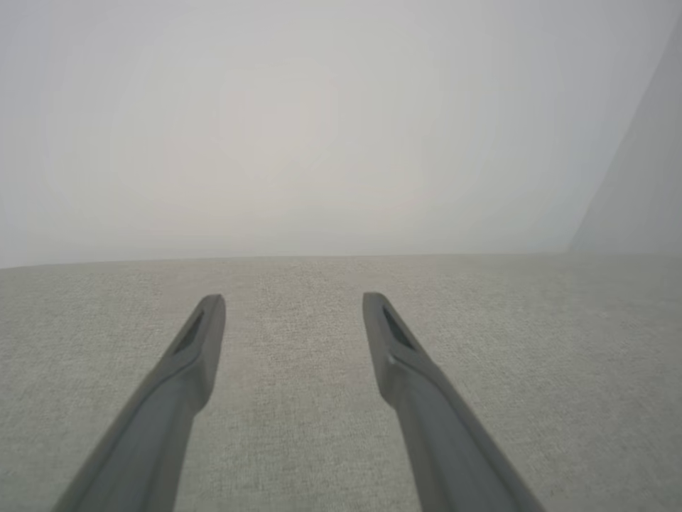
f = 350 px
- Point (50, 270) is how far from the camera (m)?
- 0.337 m
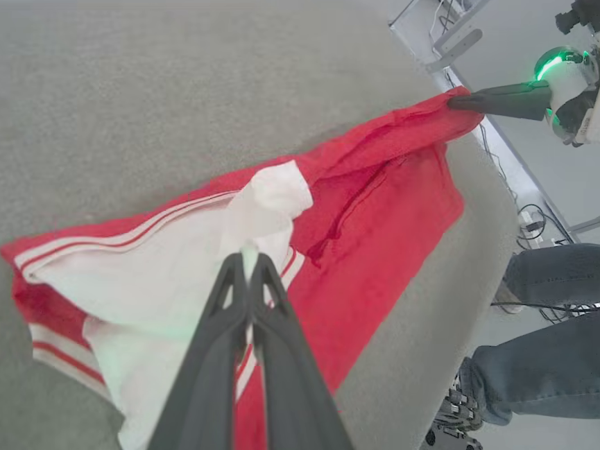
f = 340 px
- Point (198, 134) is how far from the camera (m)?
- 0.272 m
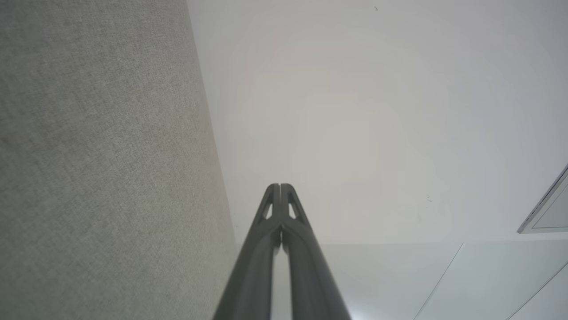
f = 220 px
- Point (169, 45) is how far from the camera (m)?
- 0.247 m
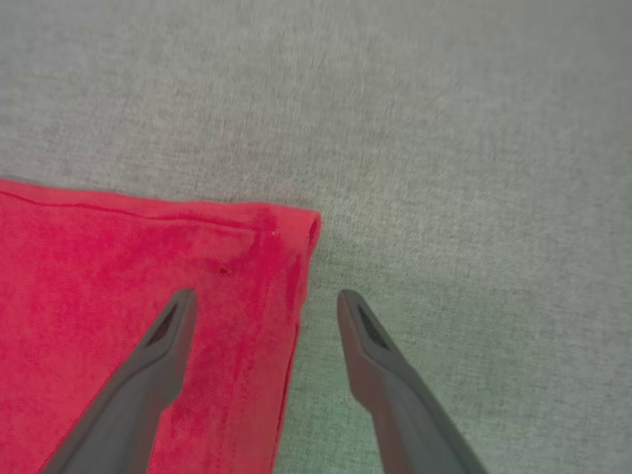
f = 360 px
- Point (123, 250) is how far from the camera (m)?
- 0.123 m
